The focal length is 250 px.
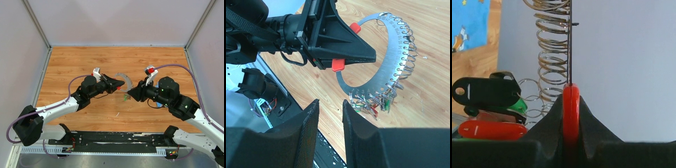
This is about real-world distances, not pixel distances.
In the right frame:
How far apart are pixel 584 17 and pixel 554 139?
2.118 ft

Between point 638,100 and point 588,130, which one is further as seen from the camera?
point 638,100

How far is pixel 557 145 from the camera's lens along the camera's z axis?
76 mm

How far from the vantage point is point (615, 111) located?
29.72 inches

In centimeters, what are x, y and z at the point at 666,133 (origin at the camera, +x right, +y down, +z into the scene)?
(31.4, 15.4, 75.5)

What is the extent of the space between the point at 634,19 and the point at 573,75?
23.7 cm

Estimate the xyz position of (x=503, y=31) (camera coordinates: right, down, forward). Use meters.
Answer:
(-0.178, -0.155, 0.724)

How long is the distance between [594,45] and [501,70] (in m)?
0.291

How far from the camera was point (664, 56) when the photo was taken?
2.273 feet

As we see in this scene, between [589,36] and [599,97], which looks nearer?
[589,36]

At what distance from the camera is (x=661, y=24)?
2.200 ft

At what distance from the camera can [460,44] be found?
44.9cm

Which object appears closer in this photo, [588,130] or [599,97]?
[588,130]

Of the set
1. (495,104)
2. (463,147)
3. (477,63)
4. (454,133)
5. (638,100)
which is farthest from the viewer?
(638,100)

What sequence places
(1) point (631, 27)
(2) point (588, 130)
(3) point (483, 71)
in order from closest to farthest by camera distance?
1. (2) point (588, 130)
2. (3) point (483, 71)
3. (1) point (631, 27)

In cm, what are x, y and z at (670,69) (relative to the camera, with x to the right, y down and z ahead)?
(31.0, -4.3, 70.1)

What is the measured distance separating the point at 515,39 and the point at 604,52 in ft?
0.864

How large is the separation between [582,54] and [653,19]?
8.77 inches

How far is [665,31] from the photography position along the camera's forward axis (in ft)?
2.210

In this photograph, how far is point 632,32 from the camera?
0.686m

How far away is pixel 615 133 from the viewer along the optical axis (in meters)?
0.774

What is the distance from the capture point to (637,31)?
2.242 feet
